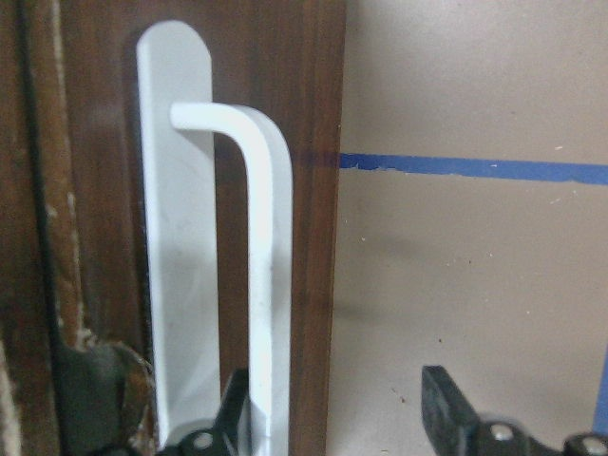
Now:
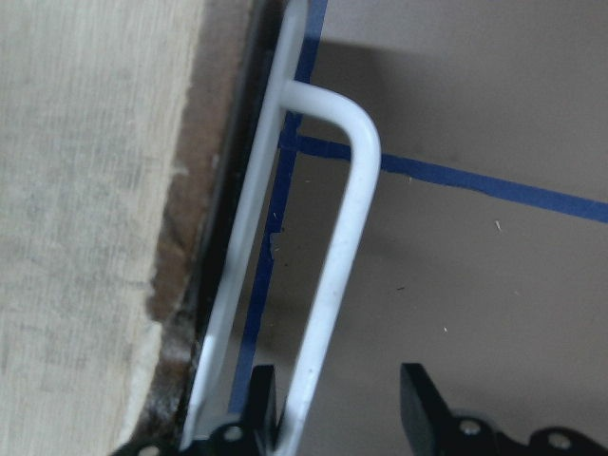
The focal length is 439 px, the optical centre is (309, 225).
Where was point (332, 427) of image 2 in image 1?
out of view
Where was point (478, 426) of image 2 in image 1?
on the gripper
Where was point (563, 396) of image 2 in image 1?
out of view
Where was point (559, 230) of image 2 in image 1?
out of view
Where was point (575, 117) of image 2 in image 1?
out of view
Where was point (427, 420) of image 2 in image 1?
on the gripper
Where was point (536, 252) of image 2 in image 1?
out of view
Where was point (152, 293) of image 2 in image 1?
moved
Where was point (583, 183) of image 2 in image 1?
out of view
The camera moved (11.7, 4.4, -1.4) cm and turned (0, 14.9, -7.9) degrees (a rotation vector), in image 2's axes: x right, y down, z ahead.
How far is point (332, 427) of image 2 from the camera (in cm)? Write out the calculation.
In image 1: out of view, so can't triangulate
Estimated depth ≈ 27.9 cm
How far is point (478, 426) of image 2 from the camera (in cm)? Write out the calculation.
In image 1: it moves with the camera, so can't triangulate
Estimated depth ≈ 11.0 cm
